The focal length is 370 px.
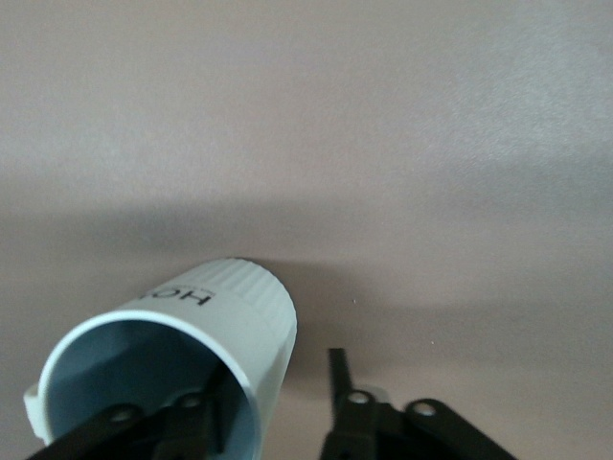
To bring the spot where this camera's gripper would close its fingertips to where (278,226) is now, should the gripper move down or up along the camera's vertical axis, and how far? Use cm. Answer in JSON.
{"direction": "up", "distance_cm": 6.2}

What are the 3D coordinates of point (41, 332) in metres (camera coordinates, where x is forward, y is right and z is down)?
(0.230, -0.167, 0.063)

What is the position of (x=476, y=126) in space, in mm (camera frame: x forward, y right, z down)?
(184, 84, -52)

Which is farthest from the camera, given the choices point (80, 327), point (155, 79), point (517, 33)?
point (155, 79)

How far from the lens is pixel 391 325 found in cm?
20.4

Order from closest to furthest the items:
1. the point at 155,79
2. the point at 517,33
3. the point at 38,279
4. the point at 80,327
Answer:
1. the point at 80,327
2. the point at 517,33
3. the point at 155,79
4. the point at 38,279

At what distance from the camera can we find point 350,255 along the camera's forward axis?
0.661 ft

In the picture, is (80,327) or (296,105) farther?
(296,105)

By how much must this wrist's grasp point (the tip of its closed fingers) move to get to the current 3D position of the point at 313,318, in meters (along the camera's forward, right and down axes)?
(0.044, 0.013, -0.011)

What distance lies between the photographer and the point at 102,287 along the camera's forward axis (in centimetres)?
21.9

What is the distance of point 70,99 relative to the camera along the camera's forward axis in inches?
8.01

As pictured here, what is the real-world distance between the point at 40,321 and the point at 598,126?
329 millimetres

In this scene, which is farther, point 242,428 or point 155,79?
point 155,79

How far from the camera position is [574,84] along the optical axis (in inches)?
6.93

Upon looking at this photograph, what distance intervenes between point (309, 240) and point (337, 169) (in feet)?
0.133

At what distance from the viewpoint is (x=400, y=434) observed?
0.105 metres

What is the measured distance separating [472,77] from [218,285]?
15.6cm

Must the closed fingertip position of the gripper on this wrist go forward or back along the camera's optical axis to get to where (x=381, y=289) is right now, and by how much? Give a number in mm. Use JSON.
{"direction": "forward", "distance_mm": 38}

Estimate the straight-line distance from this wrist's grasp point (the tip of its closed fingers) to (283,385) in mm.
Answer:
58

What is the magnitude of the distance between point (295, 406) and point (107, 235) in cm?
14.8

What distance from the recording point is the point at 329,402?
212mm

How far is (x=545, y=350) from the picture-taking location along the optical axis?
0.196 m

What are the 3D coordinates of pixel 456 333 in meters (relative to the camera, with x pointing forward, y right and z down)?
(0.201, 0.080, 0.055)

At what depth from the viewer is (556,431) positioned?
20.2 centimetres

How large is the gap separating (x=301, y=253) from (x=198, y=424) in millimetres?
112

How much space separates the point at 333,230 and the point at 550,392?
0.147m

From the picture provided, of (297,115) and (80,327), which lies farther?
(297,115)
